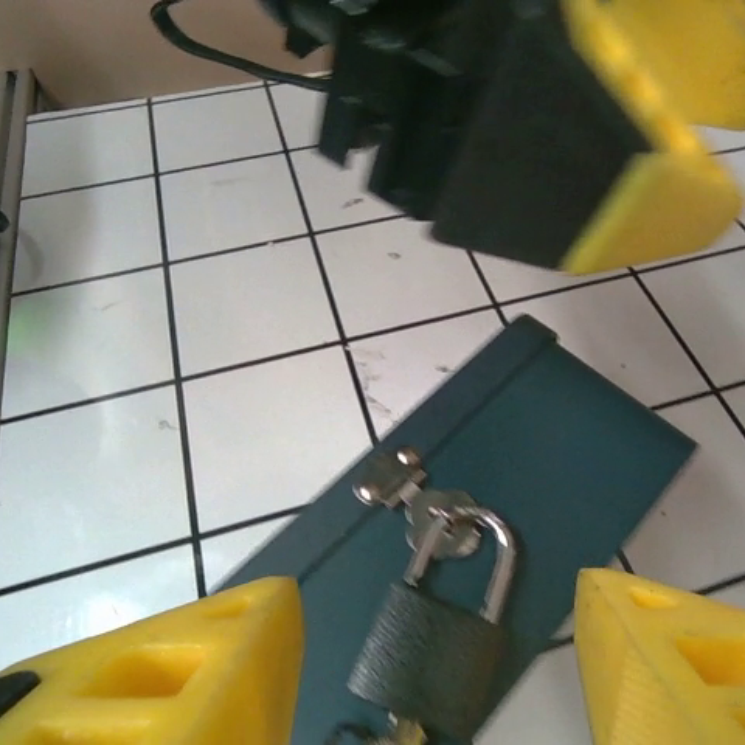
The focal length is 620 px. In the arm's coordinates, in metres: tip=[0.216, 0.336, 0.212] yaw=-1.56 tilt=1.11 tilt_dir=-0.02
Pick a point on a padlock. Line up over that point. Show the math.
Padlock: at (430, 655)
Spot straight below the gripper: (421, 689)
Error right in the picture ≈ 0.002 m
Error up in the picture ≈ 0.008 m
Picture right, in the arm's axes = (cos(yaw), sin(yaw)) = (cos(-1.56), sin(-1.56)) = (0.011, -1.000)
Picture up, in the arm's axes = (-sin(yaw), cos(yaw)) = (1.000, 0.011)
Move = error right × picture right + error up × picture up = 0.002 × (0.011, -1.000) + 0.008 × (1.000, 0.011) = (0.008, -0.002) m
Target = tip + move = (0.216, 0.336) + (0.008, -0.002) = (0.224, 0.334) m
Distance to move = √(0.008² + (-0.002)²) = 0.008 m
Lined up already (within 0.02 m)? 0.008 < 0.02, so yes
